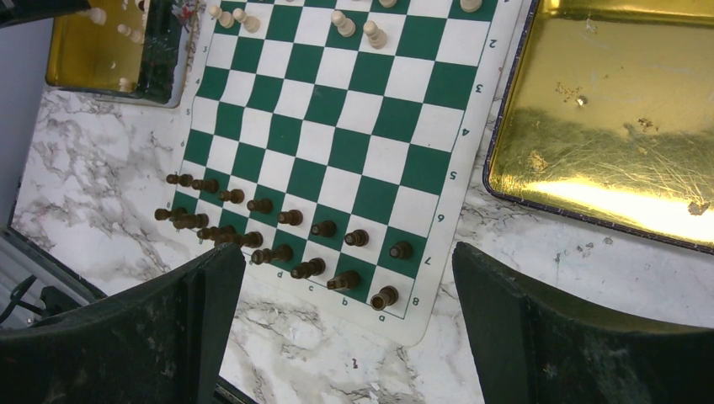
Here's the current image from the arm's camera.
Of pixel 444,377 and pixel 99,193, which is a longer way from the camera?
Ranking pixel 444,377 and pixel 99,193 by depth, the farther comes out as pixel 99,193.
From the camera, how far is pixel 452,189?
The depth of pixel 452,189 is 30.3 cm.
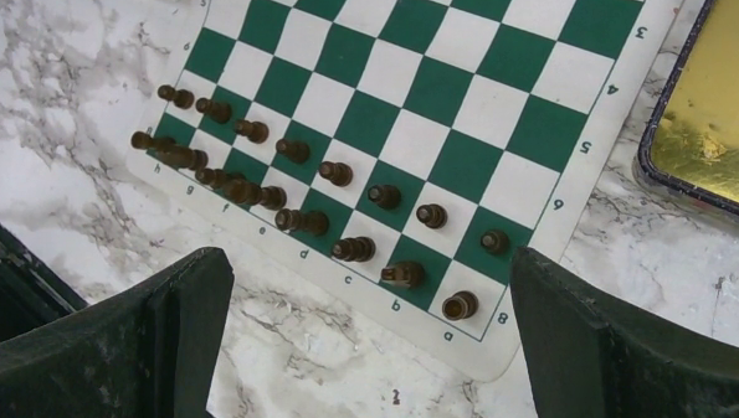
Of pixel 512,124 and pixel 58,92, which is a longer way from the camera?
Ranking pixel 512,124 and pixel 58,92 by depth, the farther comes out as pixel 58,92.
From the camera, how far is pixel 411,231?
The depth of pixel 411,231 is 34.5 cm.
